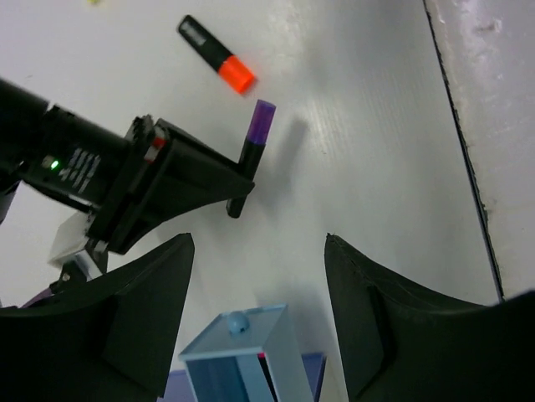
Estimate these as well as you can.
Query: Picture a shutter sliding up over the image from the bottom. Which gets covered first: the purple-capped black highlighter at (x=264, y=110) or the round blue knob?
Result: The round blue knob
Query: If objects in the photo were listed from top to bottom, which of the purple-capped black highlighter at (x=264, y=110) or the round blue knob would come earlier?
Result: The purple-capped black highlighter
